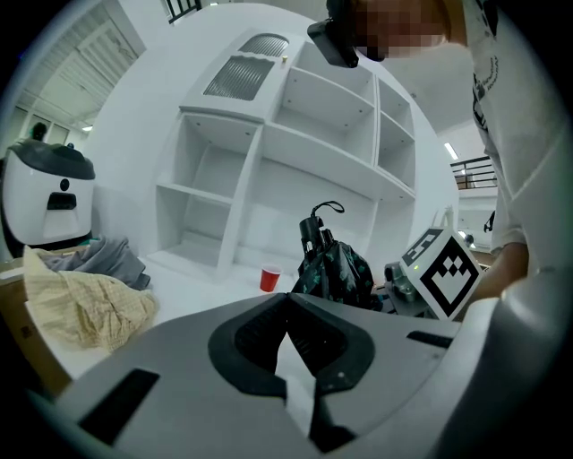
> For this image, is the camera closer to the red cup located at (269, 280) or not, when compared with the point at (327, 193)?
Yes.
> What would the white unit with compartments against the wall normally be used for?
It is normally used for storing or displaying things on its shelves.
> How far does the camera sit from the point at (386, 224), in millimetres?
656 mm.
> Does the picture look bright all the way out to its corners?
No, the corners fade to black around the round, wide-angle view.
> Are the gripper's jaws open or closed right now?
They look open.
> I need to know: is the point at (179, 230) nearer the camera than the point at (346, 141) is?
Yes.
